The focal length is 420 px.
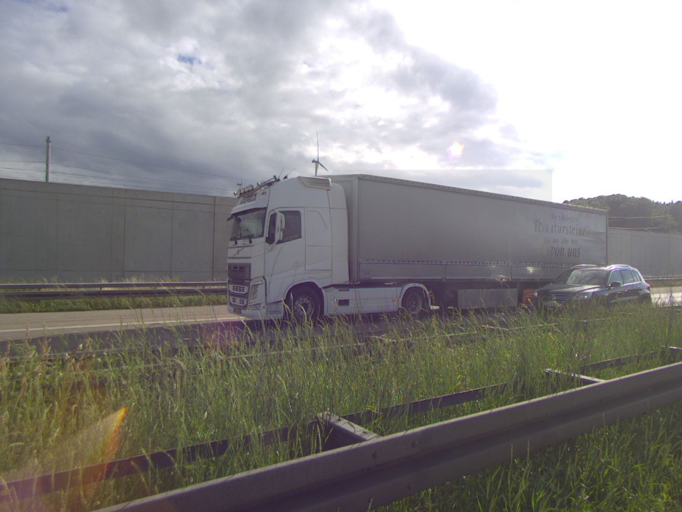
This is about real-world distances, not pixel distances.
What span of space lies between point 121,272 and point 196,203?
5.36 meters

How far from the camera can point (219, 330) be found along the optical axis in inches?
379

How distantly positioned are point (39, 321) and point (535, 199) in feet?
54.8

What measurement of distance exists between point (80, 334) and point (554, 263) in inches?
640

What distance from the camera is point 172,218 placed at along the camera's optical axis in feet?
75.6

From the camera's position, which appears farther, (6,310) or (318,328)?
(6,310)

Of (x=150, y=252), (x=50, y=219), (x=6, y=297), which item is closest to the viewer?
(x=6, y=297)

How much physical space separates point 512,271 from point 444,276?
339 centimetres

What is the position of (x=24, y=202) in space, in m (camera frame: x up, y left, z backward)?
(2.40, 14.89, -19.29)

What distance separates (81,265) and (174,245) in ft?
15.0

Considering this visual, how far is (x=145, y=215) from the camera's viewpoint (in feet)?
73.0

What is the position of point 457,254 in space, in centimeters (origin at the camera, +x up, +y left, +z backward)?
(5, -377, -1404)

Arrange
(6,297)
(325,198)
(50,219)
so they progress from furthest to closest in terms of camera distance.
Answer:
(50,219) → (6,297) → (325,198)

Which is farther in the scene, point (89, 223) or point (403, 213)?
point (89, 223)

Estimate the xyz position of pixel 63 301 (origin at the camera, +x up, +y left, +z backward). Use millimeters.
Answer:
(-1577, 10077, -14960)

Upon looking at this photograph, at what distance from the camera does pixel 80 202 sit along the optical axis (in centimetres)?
2057

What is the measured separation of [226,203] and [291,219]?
12863 millimetres

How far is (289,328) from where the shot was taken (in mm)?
10266

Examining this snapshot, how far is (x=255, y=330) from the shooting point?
971cm

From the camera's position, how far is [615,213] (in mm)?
19895

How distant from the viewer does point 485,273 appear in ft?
49.0

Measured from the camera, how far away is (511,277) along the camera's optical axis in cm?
1633

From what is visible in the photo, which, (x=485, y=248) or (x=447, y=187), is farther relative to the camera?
(x=485, y=248)
